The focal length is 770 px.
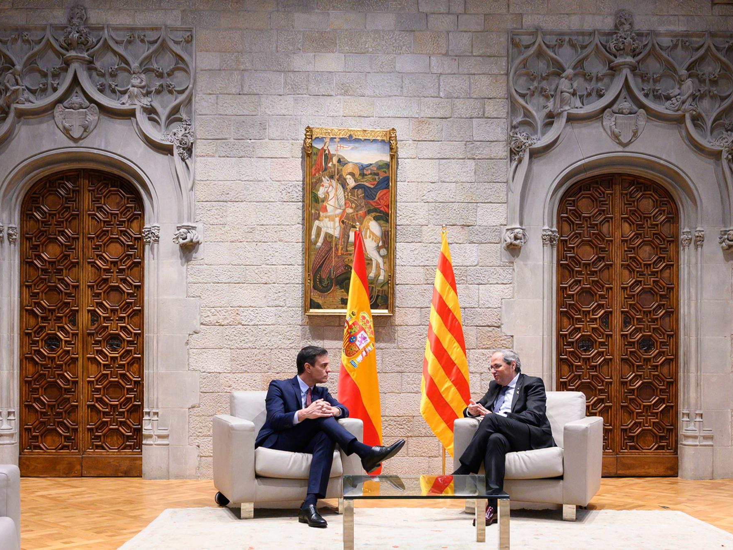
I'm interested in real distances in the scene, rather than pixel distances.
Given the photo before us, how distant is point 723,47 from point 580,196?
6.09 feet

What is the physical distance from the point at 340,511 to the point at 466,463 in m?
0.91

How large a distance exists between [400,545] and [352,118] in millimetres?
3952

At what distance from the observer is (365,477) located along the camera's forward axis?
4309mm

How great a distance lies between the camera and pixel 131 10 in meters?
6.90

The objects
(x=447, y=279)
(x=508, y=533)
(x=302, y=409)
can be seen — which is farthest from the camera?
(x=447, y=279)

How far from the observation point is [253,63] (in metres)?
6.91

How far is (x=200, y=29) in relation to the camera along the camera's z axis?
6902 mm

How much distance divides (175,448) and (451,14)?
4.61 m

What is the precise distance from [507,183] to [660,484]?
9.58ft

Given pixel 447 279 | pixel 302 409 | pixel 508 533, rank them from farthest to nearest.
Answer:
pixel 447 279, pixel 302 409, pixel 508 533

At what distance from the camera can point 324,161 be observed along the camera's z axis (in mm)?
6847

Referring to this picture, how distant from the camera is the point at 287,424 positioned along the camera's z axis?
518cm

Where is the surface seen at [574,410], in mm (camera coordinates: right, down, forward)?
(1523, 989, 5633)

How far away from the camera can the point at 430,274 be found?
692cm

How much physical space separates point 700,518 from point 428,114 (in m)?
3.95

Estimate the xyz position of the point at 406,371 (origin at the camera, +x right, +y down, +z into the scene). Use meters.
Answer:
(0.36, 0.86, 6.86)

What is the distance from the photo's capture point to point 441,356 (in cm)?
624

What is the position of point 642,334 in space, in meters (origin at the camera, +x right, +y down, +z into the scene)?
(2.53, 0.55, 7.04)

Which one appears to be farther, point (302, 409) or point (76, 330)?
point (76, 330)

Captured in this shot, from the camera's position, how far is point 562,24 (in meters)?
7.04
